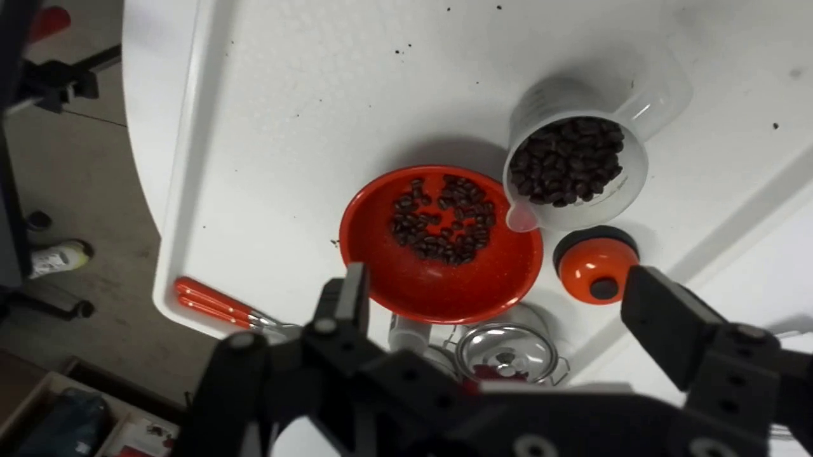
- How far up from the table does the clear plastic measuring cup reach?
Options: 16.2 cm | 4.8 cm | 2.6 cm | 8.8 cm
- 8.8 cm
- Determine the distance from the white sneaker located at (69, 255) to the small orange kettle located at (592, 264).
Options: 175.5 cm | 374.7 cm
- 175.5 cm
